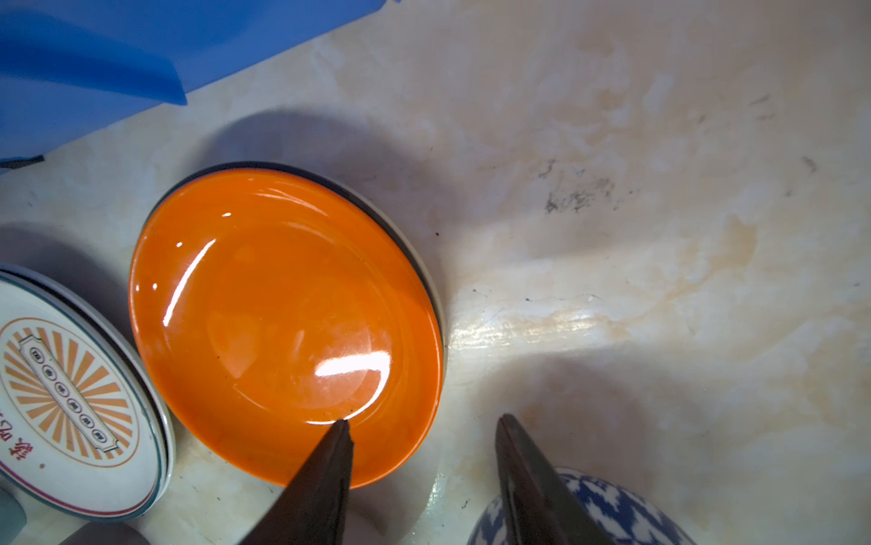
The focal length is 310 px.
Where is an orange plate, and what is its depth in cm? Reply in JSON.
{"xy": [286, 326], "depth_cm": 16.0}
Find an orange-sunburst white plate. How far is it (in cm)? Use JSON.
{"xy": [83, 447], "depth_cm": 23.3}
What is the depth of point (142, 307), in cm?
14.8
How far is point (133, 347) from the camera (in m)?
0.199
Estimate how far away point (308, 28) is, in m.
0.118
